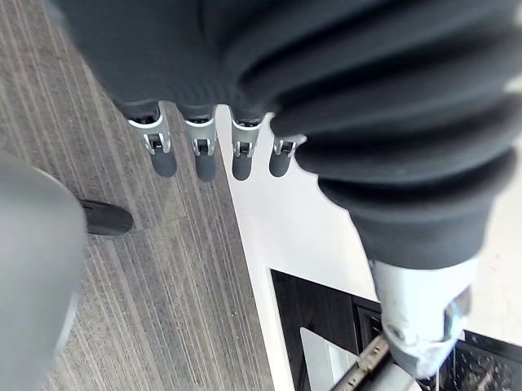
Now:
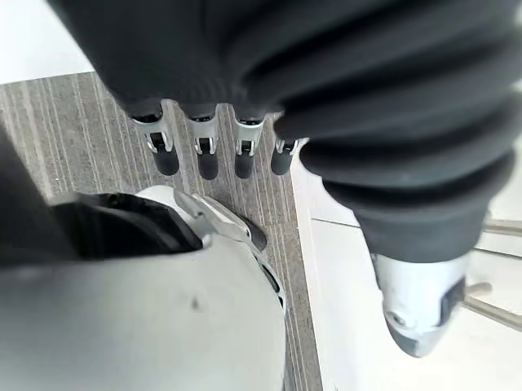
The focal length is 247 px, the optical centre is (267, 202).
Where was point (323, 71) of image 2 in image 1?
on the gripper
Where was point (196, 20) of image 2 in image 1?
on the gripper
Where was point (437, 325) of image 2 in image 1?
on the gripper
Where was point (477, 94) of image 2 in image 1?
on the gripper
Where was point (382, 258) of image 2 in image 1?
on the gripper
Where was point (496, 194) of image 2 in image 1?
on the gripper
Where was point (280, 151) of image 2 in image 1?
on the gripper
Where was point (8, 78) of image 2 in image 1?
out of view
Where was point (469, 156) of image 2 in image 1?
on the gripper
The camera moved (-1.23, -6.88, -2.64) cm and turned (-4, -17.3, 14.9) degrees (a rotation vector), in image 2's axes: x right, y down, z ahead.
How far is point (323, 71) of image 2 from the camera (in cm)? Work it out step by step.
Match in image 1: it moves with the camera, so can't triangulate
Estimated depth ≈ 5.0 cm
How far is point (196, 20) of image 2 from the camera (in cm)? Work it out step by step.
Match in image 1: it moves with the camera, so can't triangulate
Estimated depth ≈ 5.0 cm
